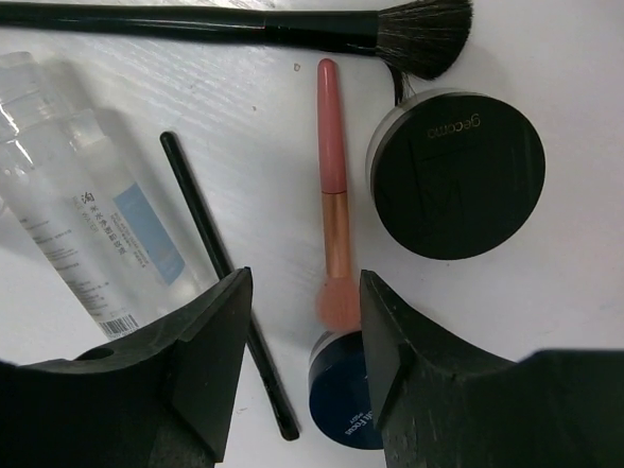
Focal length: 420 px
Range to the black brush at pixel (215,19)? Answer: 0.147 m
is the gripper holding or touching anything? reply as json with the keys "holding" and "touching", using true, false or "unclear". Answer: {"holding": false, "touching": "unclear"}
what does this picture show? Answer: a black gripper is over a white surface with makeup brushes, a thin black stick, two round dark-lidded containers and a clear bottle.
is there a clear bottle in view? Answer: yes, on the left
Pixel (172,326) or the dark-blue compact at pixel (343,399), which one's closer? Answer: pixel (172,326)
How far is the black round compact at pixel (457,174) from me, looking through this camera? Answer: 0.148 m
What is the depth value of the thin black pencil at pixel (221,261)? Answer: 0.188 m
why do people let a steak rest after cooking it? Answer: resting helps the meat hold on to its juices when it's cut.
